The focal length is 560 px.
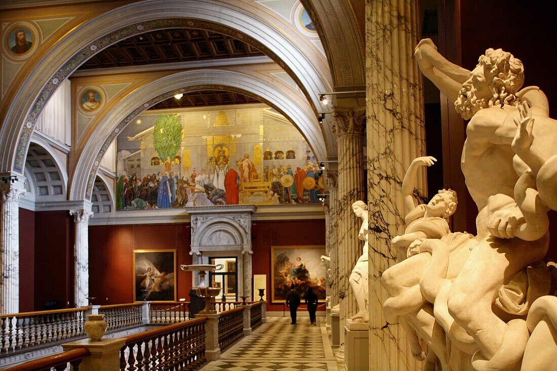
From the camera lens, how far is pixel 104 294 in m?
26.5

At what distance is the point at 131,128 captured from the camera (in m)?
27.2

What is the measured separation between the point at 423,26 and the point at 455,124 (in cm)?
584

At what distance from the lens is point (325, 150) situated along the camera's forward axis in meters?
19.5

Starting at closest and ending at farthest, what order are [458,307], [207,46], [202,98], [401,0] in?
1. [458,307]
2. [401,0]
3. [207,46]
4. [202,98]

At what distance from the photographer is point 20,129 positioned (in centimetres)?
1698

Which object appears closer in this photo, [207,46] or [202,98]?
[207,46]

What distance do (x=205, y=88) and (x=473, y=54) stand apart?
17.6m

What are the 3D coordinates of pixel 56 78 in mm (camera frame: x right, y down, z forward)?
(-6865, -3327, 17281)

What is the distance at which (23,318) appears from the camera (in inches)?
605

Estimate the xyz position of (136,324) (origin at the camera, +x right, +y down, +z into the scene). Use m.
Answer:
(-5.31, 5.22, 20.92)

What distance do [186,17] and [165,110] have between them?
429 inches

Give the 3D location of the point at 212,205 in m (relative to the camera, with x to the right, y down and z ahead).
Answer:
(-3.02, 0.91, 25.70)

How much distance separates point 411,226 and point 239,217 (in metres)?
21.9

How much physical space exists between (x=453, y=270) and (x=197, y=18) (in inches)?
581

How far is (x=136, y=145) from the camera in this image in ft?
89.0

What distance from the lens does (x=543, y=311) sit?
6.36 feet

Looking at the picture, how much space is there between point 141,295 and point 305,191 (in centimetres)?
902

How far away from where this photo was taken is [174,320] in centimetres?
1897

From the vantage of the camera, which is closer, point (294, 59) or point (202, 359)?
point (202, 359)

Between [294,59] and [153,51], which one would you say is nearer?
[294,59]

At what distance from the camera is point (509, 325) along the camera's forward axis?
2.11 metres

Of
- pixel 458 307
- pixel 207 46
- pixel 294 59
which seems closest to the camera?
pixel 458 307
